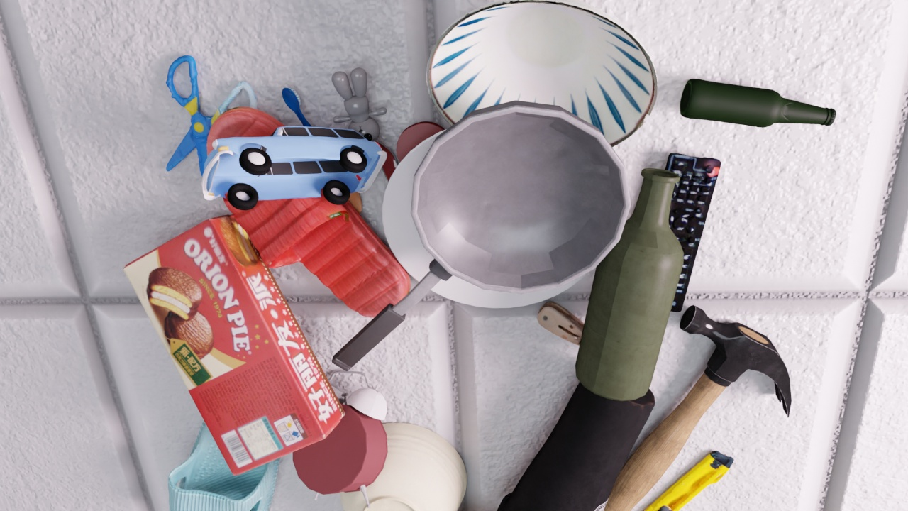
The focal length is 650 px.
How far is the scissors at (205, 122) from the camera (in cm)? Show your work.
Edges: (176, 58), (176, 165)
Real size parallel to the image plane ≈ 10.2 cm
Size in the image = 165 - 58 = 107 px
Depth = focal length · real size / size in the image = 650 · 10.2 / 107 = 62.0 cm
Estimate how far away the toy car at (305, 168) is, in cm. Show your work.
Edges: (202, 172), (384, 160)
Real size parallel to the image plane ≈ 15.1 cm
Size in the image = √((384 - 202)² + (172 - 160)²) = 182 px
Depth = focal length · real size / size in the image = 650 · 15.1 / 182 = 53.9 cm
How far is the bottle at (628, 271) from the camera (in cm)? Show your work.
Edges: (663, 170), (606, 398)
Real size parallel to the image plane ≈ 21.0 cm
Size in the image = √((663 - 606)² + (398 - 170)²) = 235 px
Depth = focal length · real size / size in the image = 650 · 21.0 / 235 = 58.1 cm
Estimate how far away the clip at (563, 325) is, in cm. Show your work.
Edges: (539, 309), (582, 335)
Real size parallel to the image plane ≈ 5.0 cm
Size in the image = √((582 - 539)² + (335 - 309)²) = 50 px
Depth = focal length · real size / size in the image = 650 · 5.0 / 50 = 65.0 cm
